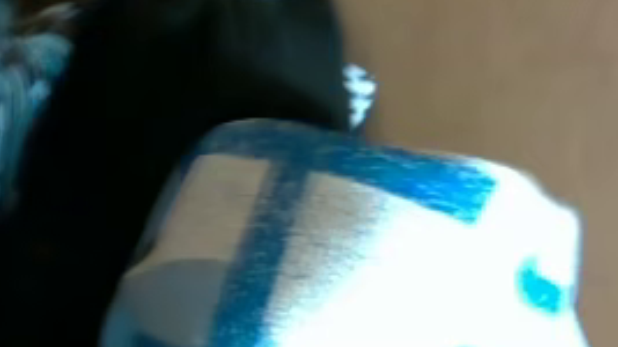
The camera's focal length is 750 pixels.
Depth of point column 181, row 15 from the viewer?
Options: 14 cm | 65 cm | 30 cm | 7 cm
14 cm
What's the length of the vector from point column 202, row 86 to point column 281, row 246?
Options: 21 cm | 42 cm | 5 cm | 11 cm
5 cm
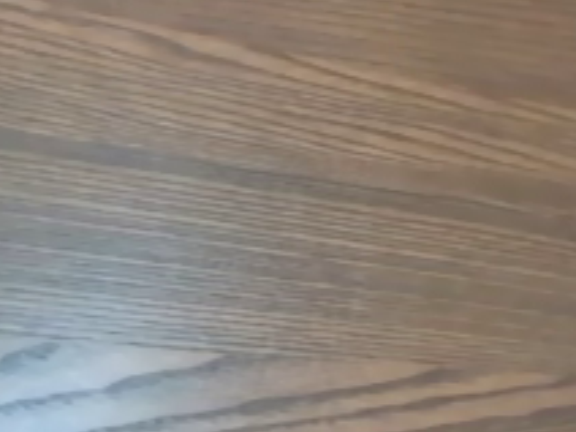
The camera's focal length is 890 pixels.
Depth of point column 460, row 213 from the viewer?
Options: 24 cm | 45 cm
45 cm
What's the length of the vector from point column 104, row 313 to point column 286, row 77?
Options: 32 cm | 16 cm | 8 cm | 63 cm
16 cm
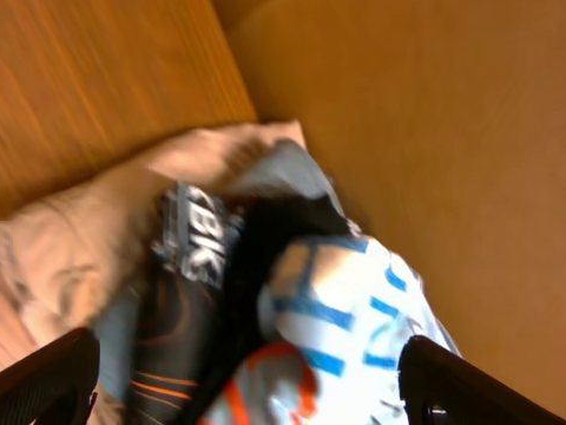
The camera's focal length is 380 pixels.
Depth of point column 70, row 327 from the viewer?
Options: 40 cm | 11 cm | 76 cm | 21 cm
21 cm
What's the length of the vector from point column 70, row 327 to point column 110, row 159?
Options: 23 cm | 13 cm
13 cm
